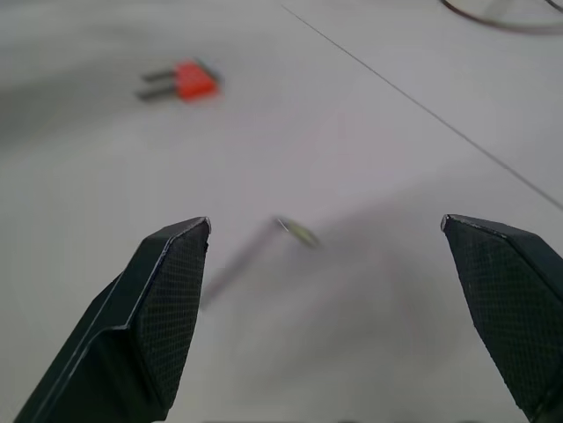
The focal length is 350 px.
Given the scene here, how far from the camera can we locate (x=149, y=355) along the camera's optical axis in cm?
6.3

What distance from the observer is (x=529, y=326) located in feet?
0.22

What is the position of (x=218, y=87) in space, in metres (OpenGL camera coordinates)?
(-0.047, 0.097, -0.274)

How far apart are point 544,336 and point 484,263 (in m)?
0.02

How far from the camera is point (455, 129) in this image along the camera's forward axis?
25.0 centimetres

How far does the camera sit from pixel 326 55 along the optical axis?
1.037 feet

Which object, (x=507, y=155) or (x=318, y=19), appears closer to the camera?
(x=507, y=155)

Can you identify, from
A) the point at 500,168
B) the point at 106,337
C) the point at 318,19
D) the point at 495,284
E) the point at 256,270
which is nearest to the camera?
the point at 106,337

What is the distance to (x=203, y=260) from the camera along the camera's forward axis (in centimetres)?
9.9

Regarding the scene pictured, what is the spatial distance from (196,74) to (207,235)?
0.702ft

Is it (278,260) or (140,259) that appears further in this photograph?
(278,260)

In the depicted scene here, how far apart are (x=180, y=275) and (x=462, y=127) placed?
0.24 m

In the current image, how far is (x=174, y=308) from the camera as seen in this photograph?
75 mm

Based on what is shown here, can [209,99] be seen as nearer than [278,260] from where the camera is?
No

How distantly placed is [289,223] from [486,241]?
0.369 ft

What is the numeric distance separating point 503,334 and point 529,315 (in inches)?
0.44

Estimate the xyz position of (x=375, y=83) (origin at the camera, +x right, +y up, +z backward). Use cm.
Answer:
(8.0, 10.5, -28.7)

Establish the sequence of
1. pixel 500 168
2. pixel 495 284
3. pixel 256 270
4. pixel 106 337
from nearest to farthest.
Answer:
pixel 106 337, pixel 495 284, pixel 256 270, pixel 500 168

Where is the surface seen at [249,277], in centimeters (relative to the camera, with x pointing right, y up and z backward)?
(-1.3, -3.0, -15.9)

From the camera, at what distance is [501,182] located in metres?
0.22

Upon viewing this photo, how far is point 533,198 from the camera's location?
208 millimetres

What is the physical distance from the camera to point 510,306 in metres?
0.07
